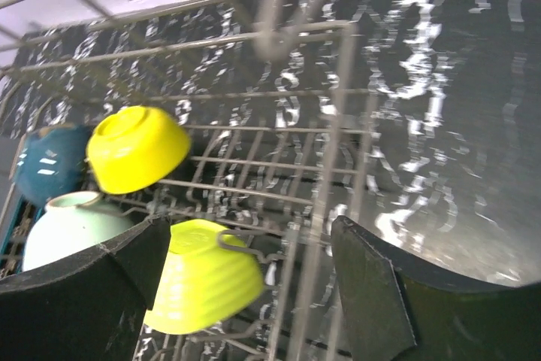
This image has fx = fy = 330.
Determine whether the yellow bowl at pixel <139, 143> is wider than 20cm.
no
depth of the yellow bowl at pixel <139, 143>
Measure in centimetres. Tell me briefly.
From the lens, the yellow bowl at pixel <139, 143> is about 32.3cm away.
